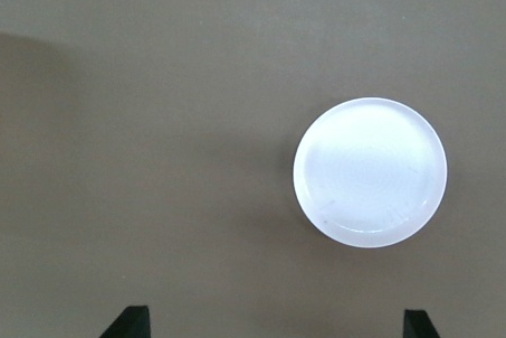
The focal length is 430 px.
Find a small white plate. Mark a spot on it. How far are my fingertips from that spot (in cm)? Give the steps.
Where the fingertips would meet: pixel (280, 319), depth ≈ 16.4 cm
Small white plate: pixel (369, 165), depth ≈ 53.8 cm
Forward = object depth - fingertip depth = 53.8 - 16.4 = 37.4 cm
Right of the fingertips ≈ 8.6 cm
Down from the fingertips ≈ -5.6 cm
Distance = sqrt(forward^2 + right^2 + down^2) = sqrt(37.4^2 + 8.6^2 + (-5.6)^2) = 38.8 cm
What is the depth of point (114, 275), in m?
0.582
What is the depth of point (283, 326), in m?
0.584
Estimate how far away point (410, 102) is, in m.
0.525
